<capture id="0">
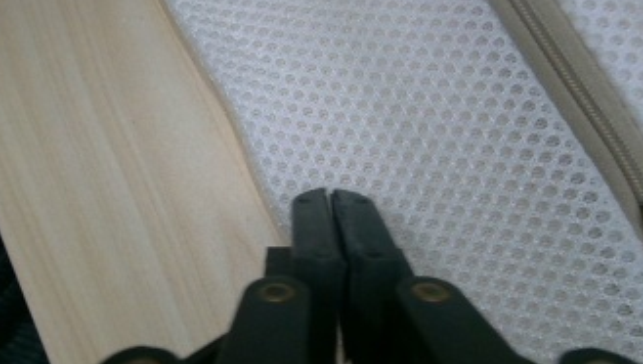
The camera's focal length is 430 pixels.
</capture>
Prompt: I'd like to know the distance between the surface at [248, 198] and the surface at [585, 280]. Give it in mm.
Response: 86 mm

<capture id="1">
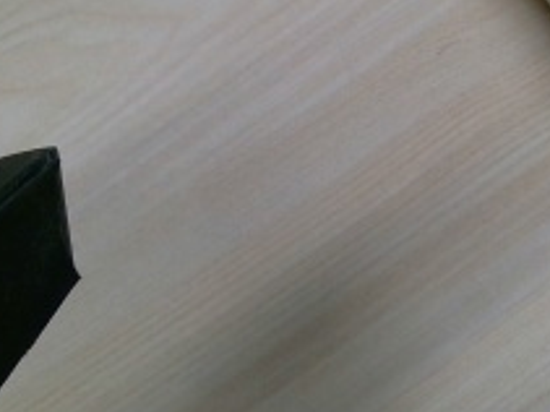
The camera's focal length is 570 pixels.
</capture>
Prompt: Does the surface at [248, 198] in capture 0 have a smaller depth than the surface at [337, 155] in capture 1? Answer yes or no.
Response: yes

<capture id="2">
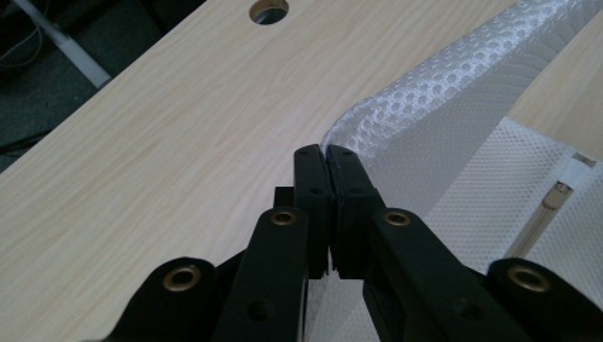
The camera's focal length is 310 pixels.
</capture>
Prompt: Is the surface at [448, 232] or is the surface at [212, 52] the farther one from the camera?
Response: the surface at [212, 52]

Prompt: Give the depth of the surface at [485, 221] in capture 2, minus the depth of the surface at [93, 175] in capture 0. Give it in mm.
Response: 125 mm

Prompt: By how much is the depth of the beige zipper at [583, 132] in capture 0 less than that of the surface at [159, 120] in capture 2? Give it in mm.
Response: 216 mm

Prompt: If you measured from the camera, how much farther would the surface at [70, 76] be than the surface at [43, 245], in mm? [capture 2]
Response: 1062 mm

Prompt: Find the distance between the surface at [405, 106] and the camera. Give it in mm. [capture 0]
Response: 114 mm

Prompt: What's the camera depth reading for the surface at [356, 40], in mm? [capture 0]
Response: 117 mm

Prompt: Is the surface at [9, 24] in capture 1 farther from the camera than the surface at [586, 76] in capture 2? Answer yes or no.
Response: no

